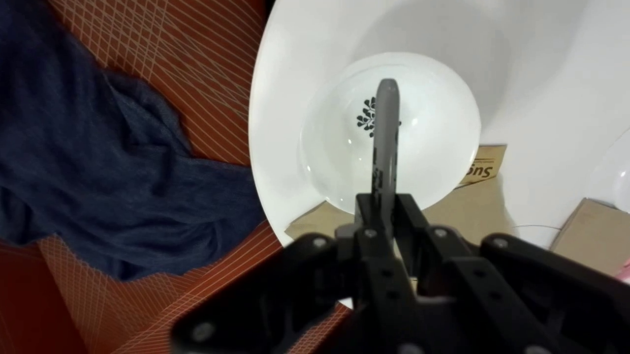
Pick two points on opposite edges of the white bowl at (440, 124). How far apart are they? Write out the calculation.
Actual span ≈ 14.4 cm
Edges: (300, 137), (480, 125)
Span in the image = √((480 - 300)² + (137 - 125)²) = 180 px
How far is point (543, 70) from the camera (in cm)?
33.0
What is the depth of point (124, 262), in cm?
76.4
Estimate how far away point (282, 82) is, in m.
0.340
